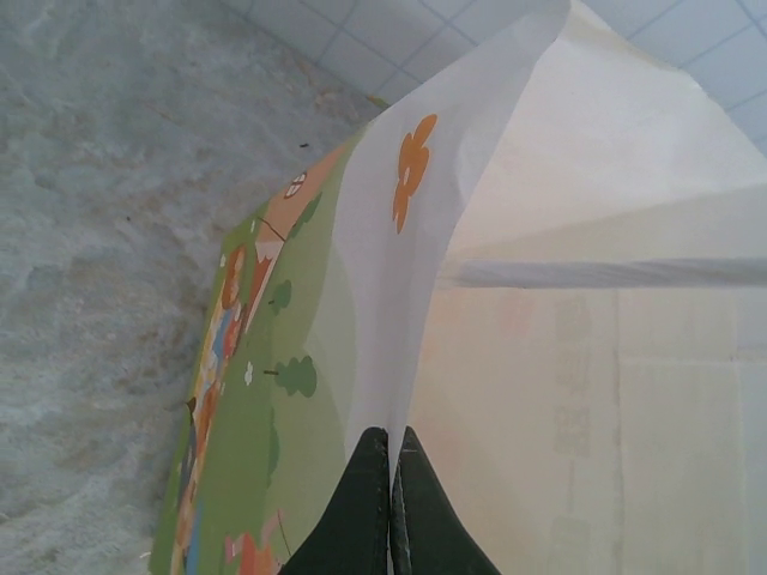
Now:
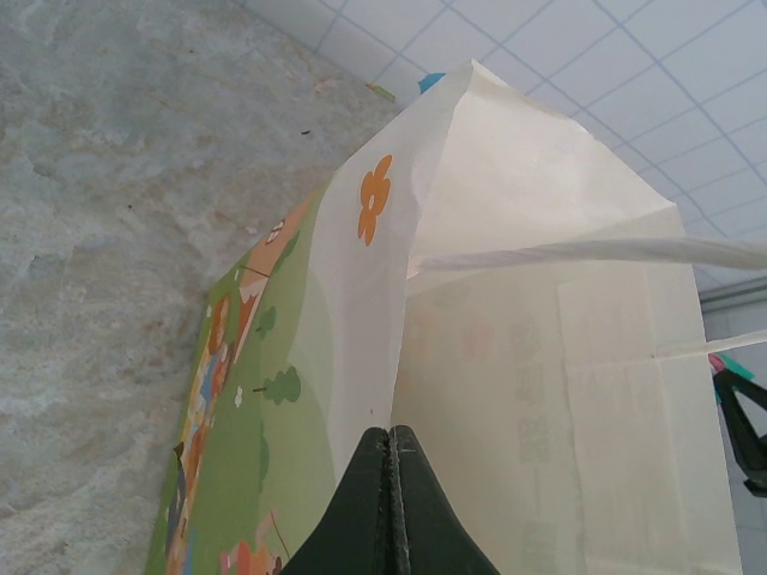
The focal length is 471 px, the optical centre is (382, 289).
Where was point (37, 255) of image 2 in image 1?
[36, 266]
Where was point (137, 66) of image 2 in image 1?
[139, 79]
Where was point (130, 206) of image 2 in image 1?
[128, 218]
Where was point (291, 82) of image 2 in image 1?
[292, 94]
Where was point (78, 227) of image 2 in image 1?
[77, 238]
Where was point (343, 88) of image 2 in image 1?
[343, 100]
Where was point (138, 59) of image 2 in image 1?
[140, 72]
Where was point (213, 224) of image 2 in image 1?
[210, 236]
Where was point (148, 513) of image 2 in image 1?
[138, 521]
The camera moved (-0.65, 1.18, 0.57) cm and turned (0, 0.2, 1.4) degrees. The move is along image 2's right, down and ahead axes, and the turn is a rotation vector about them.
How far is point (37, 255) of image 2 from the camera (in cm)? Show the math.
In image 1: (36, 266)
Lens distortion: small
With the camera's turn undone = (36, 266) rotated by (0, -0.2, -1.4) degrees = (33, 274)
Parallax in y = 274 - 255 = 19 px
Pixels from centre = 274 - 289 = -15 px
Depth = (focal length * move down - pixels from centre * move ahead) / parallax = (471 * 1.18 - (-15) * 0.57) / 19 = (555.78 - (-8.55)) / 19 = 564.33 / 19 = 29.7 cm
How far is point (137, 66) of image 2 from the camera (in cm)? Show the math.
In image 1: (139, 79)
Lens distortion: small
With the camera's turn undone = (139, 79) rotated by (0, -0.2, -1.4) degrees = (132, 85)
Parallax in y = 85 - 66 = 19 px
Pixels from centre = 85 - 289 = -204 px
Depth = (focal length * move down - pixels from centre * move ahead) / parallax = (471 * 1.18 - (-204) * 0.57) / 19 = (555.78 - (-116.28)) / 19 = 672.06 / 19 = 35.4 cm
